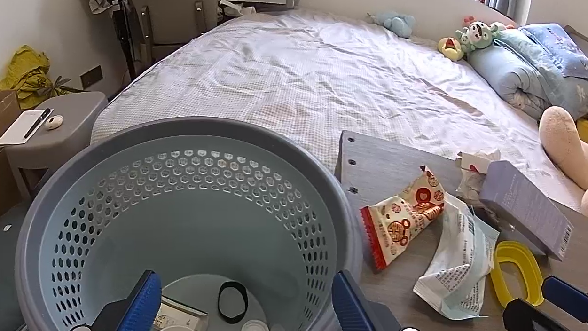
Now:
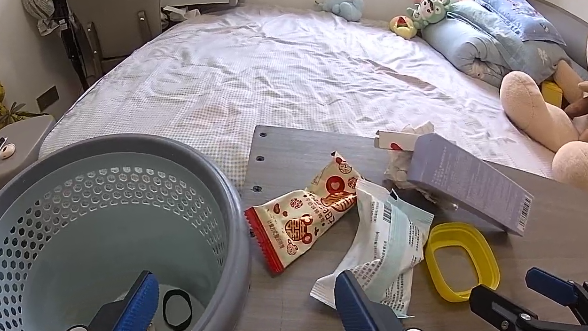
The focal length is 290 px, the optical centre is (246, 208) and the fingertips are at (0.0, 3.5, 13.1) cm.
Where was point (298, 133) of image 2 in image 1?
[380, 143]
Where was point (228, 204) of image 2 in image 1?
[340, 200]
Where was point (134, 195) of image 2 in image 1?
[215, 181]
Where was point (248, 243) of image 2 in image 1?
[360, 239]
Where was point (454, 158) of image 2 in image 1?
[520, 185]
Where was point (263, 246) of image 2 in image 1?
[373, 243]
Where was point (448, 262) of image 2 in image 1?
[506, 275]
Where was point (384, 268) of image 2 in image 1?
[471, 273]
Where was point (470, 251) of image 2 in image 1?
[522, 269]
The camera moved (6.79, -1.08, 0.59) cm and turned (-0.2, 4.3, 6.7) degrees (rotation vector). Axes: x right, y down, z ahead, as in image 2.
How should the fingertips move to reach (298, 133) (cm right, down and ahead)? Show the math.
In image 1: (380, 143)
Lens distortion: too large to triangulate
Depth ≈ 31.5 cm
Right of the camera ≈ 5.9 cm
Down from the camera ≈ -8.4 cm
From the fingertips = (right, down, depth) − fingertips = (5.9, -8.4, 31.5) − (0.0, 3.5, 13.1) = (5.9, -11.9, 18.4) cm
Between the fingers? no
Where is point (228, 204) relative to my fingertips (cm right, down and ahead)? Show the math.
In image 1: (340, 200)
Lens distortion: small
Without the rotation = (340, 200) rotated by (0.2, -4.3, -6.7) degrees = (315, 190)
Shift in x = 315 − 228 = 87 px
Pixels from centre = 315 − 246 = 69 px
Depth = (focal length × move right − pixels from centre × move ahead) ÷ shift = (290 × 6.79 − 69 × 0.59) ÷ 87 = (1969.1 − 40.71) ÷ 87 = 1928.39 ÷ 87 = 22.2 cm
Right of the camera = (x − centre x) × depth ÷ focal length = (228 − 246) × 22.2 ÷ 290 = -1.4 cm
Down from the camera = (y − centre y) × depth ÷ focal length = (204 − 208) × 22.2 ÷ 290 = -0.3 cm
From the fingertips = (right, down, depth) − fingertips = (-1.4, -0.3, 22.2) − (0.0, 3.5, 13.1) = (-1.4, -3.8, 9.1) cm
Between the fingers? no
